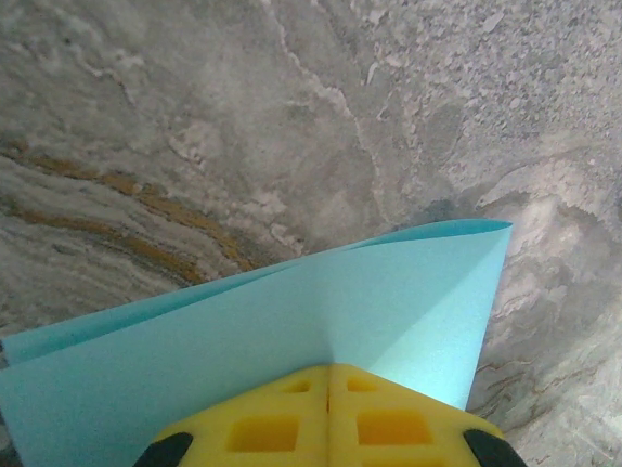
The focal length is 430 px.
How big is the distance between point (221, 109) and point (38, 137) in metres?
0.023

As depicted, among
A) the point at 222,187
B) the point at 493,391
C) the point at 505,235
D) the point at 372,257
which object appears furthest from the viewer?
the point at 493,391

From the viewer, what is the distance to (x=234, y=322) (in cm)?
7.4

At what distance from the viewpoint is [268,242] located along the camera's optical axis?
0.238ft

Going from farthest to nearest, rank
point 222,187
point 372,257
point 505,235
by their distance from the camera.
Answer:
point 505,235 → point 372,257 → point 222,187

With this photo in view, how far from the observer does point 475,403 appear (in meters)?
0.140

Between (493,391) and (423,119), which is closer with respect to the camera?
(423,119)

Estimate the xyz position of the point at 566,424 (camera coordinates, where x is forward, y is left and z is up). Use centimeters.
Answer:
(20.5, -12.5, -9.4)

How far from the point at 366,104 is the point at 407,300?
4.6 cm

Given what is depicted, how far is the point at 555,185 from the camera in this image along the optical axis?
0.118 m

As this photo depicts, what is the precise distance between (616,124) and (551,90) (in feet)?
0.134

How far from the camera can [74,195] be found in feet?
0.178

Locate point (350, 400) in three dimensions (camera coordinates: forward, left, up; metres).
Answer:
(0.073, -0.007, -0.029)

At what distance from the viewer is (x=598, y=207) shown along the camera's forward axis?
0.138 meters

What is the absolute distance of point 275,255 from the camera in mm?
74

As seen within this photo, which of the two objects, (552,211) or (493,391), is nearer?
(552,211)

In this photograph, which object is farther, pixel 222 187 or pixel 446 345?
pixel 446 345

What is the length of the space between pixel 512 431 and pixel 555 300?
0.060 meters

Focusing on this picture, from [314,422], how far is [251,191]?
0.123ft

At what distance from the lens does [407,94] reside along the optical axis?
77 mm

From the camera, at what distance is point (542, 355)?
15.7cm

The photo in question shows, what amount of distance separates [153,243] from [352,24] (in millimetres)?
45

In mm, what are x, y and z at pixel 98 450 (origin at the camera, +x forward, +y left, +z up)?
(68, 34, -35)
